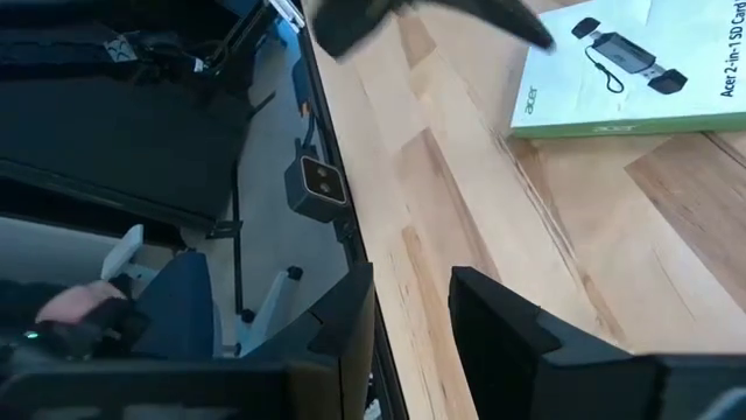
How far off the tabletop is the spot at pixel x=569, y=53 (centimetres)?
1.5
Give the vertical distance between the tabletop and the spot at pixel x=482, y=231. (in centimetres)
0.0
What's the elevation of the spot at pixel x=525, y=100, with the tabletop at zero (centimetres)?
1.5
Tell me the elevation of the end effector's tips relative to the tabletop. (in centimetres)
13.2
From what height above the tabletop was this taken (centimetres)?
22.0
